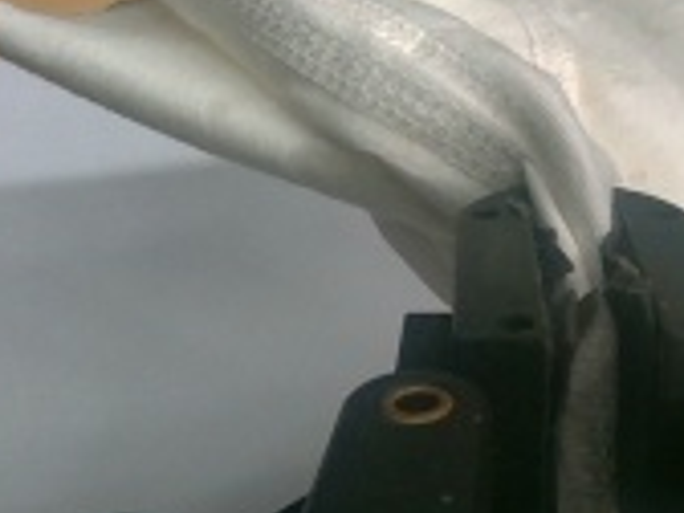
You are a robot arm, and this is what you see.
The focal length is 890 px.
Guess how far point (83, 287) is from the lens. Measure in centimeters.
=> 30.3 cm
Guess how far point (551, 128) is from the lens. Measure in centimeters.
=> 10.6 cm
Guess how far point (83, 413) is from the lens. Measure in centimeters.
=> 27.7 cm
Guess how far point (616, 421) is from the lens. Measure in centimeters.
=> 8.5 cm
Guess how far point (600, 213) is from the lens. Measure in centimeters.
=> 10.4 cm
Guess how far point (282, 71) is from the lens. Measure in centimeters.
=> 11.7 cm
